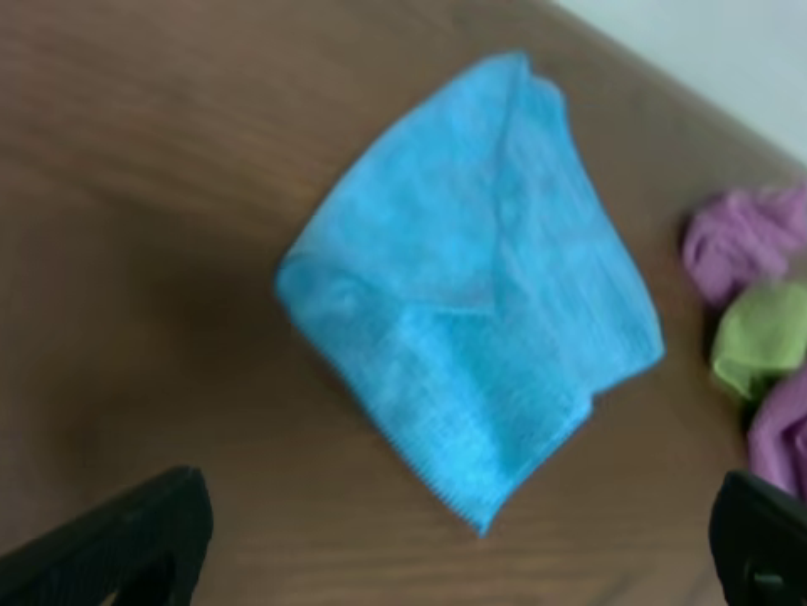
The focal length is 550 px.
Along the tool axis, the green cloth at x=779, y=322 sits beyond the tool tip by thirty-three centimetres.
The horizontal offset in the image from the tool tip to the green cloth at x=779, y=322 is twenty-seven centimetres right.
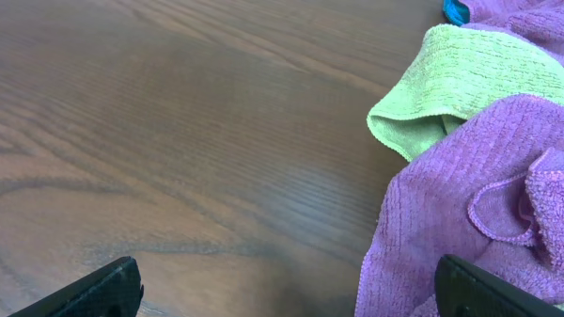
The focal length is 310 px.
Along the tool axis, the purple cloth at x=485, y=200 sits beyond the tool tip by eleven centimetres.
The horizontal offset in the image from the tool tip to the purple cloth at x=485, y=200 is fourteen centimetres right.
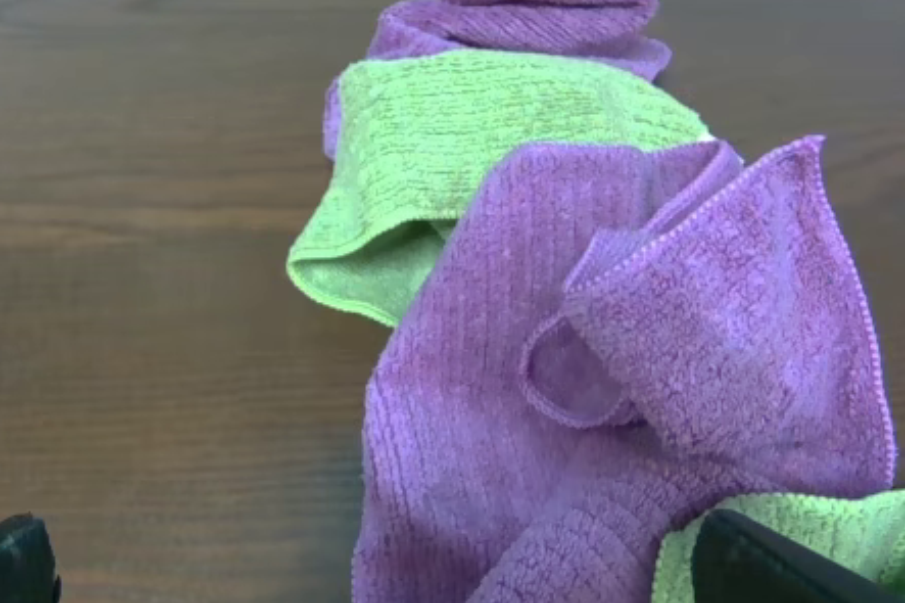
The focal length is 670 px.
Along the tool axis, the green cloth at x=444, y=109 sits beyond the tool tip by twenty centimetres.
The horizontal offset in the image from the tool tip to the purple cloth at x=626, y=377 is seven centimetres right.
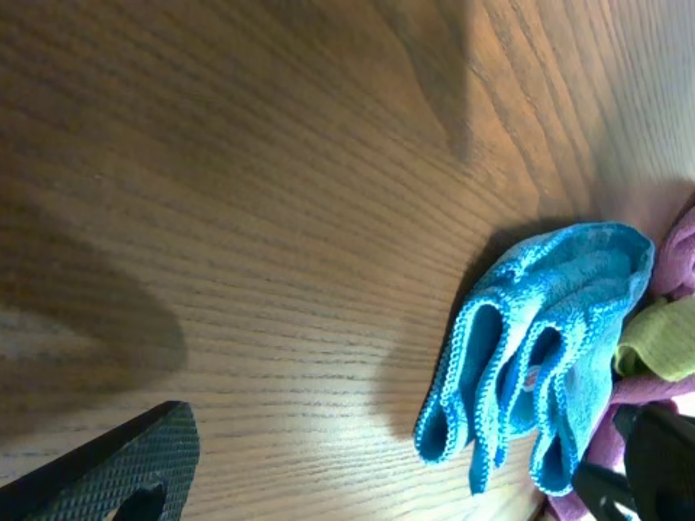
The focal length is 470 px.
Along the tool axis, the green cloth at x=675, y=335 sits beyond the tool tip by twenty-eight centimetres.
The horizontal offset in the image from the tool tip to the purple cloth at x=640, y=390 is twenty-three centimetres right.
